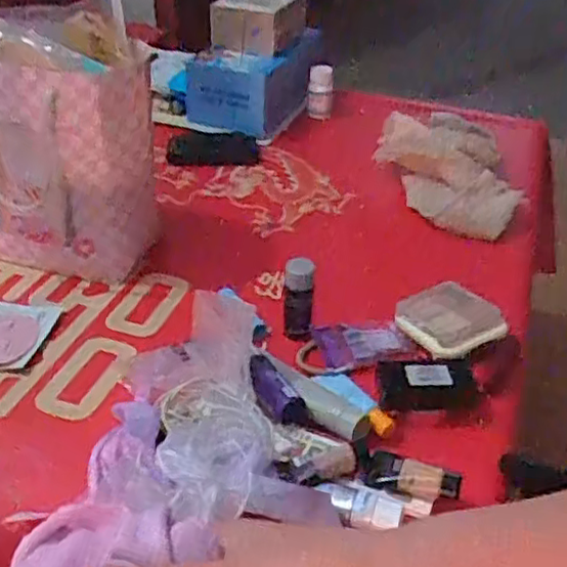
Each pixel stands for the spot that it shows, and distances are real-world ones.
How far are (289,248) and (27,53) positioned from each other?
318 mm

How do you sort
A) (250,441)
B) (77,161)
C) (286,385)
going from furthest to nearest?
1. (77,161)
2. (286,385)
3. (250,441)

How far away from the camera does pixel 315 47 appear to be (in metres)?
0.908

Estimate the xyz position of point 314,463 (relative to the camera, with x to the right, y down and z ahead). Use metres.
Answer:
(0.020, 0.116, 0.443)

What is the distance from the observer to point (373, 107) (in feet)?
2.994

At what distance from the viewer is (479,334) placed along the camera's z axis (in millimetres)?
518

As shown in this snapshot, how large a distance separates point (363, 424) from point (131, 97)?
1.019 ft

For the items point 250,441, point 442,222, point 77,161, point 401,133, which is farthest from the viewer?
point 401,133

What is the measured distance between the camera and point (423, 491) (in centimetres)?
43.2

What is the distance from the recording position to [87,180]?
55.7 centimetres

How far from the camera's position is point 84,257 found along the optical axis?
1.971 ft

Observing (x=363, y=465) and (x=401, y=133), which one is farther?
(x=401, y=133)

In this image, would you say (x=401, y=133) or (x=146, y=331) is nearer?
(x=146, y=331)

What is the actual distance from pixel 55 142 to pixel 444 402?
356mm

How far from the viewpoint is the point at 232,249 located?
73.7cm

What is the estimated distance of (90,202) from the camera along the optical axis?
57.0 cm

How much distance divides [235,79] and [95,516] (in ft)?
2.051

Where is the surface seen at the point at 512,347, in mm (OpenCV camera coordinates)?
(179, 50, 537)

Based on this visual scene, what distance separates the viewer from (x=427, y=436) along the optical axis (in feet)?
1.597

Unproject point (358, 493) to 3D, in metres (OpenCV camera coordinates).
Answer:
(0.048, 0.133, 0.435)

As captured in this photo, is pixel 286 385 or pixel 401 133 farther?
pixel 401 133

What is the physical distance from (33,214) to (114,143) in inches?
3.79

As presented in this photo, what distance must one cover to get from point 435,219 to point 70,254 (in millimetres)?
359
